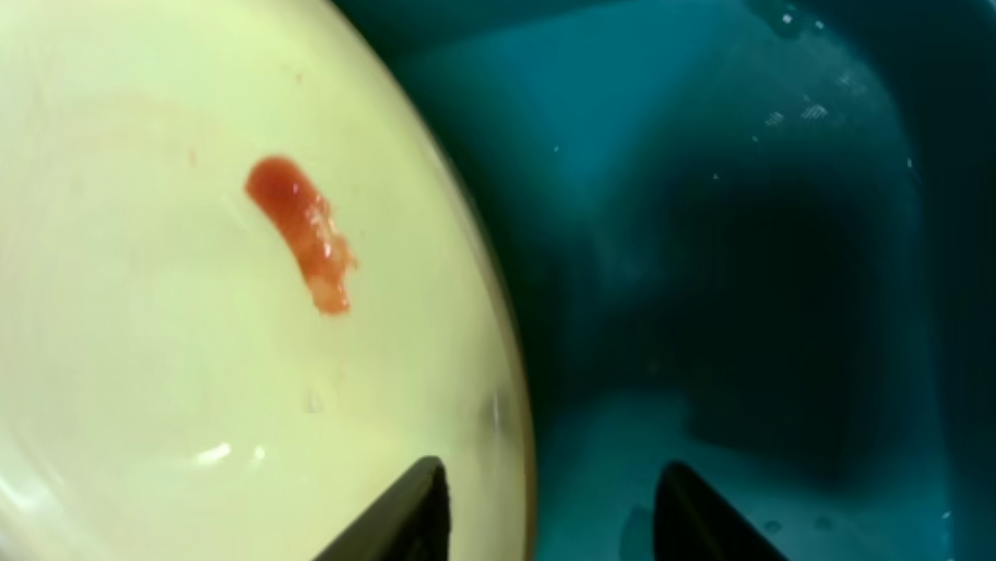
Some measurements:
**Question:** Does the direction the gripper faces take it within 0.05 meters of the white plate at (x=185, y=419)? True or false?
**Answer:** False

